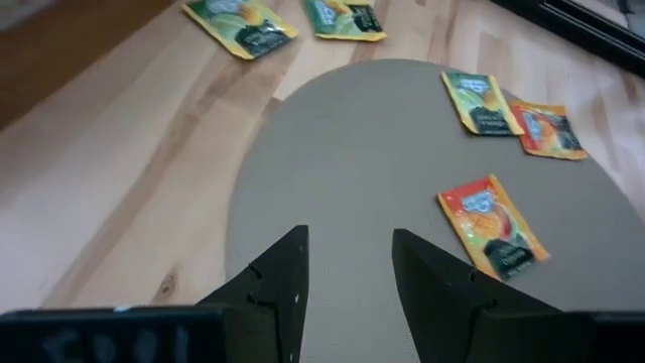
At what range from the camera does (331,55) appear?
293mm

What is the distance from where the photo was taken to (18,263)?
158 mm

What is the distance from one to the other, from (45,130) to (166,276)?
4.58 inches

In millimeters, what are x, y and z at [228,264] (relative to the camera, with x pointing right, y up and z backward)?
(-55, -46, -186)

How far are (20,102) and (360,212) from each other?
21.5 centimetres

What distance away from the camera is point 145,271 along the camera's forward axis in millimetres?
172

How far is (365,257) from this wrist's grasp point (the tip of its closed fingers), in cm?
10.7

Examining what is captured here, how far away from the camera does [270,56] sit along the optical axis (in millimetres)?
272

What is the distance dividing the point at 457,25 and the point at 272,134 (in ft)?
0.939

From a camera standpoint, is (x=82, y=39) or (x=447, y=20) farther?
(x=447, y=20)

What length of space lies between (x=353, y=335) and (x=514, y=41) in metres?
0.407

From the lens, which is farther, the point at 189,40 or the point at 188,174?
the point at 189,40

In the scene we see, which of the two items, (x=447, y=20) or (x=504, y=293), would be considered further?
(x=447, y=20)

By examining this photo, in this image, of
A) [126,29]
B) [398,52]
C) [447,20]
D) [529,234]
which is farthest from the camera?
[447,20]

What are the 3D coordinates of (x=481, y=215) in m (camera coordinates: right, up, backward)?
(0.121, -0.024, -0.253)

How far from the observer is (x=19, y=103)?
0.614 feet

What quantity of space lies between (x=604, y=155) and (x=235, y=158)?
378 millimetres

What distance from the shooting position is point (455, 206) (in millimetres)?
250

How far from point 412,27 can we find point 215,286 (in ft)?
1.070

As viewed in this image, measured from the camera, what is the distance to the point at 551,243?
0.863 ft

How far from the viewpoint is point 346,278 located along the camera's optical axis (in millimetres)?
201

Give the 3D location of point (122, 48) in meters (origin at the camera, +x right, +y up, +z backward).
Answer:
(-0.147, 0.098, -0.234)

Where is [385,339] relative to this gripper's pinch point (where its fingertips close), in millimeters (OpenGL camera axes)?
(25, -72, -81)

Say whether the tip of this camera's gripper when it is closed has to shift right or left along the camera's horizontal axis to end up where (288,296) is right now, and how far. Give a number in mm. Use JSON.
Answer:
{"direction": "left", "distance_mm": 18}

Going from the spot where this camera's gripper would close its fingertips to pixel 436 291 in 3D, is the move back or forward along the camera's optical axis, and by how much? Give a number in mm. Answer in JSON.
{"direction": "back", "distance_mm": 35}

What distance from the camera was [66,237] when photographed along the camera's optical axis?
169 millimetres

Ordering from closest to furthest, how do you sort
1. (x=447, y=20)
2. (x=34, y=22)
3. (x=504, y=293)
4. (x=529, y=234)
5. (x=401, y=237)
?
(x=504, y=293), (x=401, y=237), (x=34, y=22), (x=529, y=234), (x=447, y=20)
